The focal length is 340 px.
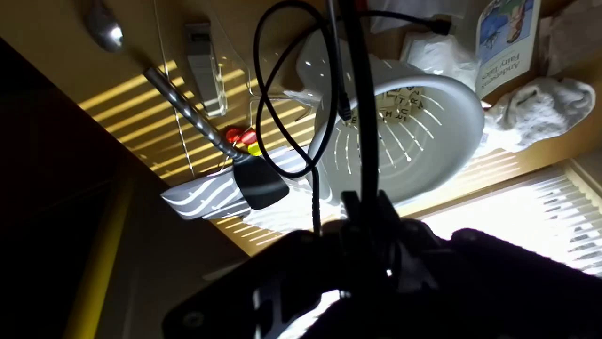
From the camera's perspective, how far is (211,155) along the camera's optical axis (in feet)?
2.140

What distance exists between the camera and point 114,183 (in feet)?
3.649

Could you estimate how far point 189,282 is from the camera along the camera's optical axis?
1064 millimetres

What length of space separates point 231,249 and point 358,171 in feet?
2.002

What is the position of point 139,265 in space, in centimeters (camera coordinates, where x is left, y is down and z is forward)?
(56.0, 31.9, 117.7)

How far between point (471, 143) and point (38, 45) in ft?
2.048

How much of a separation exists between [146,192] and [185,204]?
0.838 m

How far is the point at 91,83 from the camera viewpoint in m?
0.513

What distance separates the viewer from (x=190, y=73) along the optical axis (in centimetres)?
52.7

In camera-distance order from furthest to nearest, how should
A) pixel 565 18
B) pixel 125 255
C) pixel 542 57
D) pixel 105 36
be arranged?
1. pixel 125 255
2. pixel 542 57
3. pixel 565 18
4. pixel 105 36

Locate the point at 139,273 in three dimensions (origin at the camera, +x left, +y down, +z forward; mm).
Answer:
(550, 341, 1159)

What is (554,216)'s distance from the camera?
32.58 inches

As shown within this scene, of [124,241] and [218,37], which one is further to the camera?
[124,241]

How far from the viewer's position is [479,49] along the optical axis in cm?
54.6

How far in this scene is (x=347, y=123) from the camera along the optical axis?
622 millimetres

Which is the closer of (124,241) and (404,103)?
(404,103)

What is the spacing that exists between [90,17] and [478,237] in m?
0.511

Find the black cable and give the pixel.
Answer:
(365,94)
